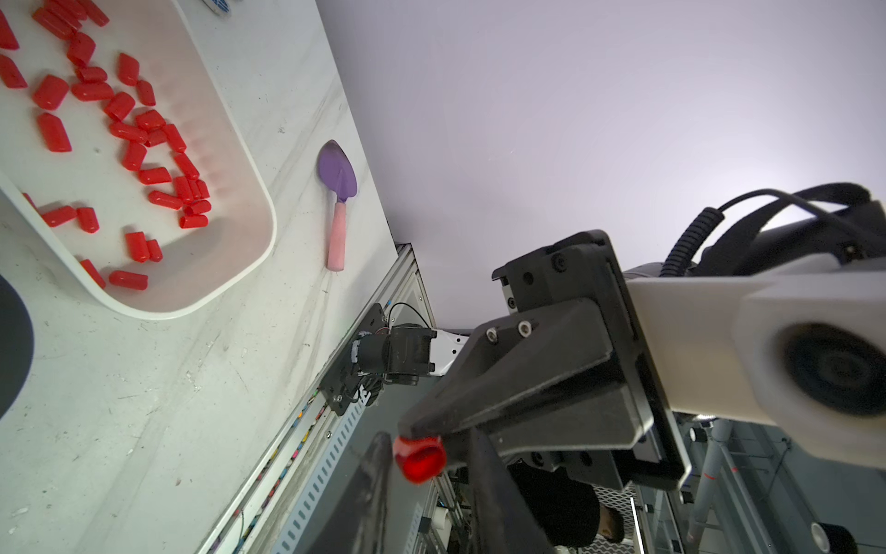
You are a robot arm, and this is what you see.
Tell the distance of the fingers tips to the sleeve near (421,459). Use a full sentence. The gap from the gripper tips to the sleeve near (421,459) is around 0.5 centimetres.
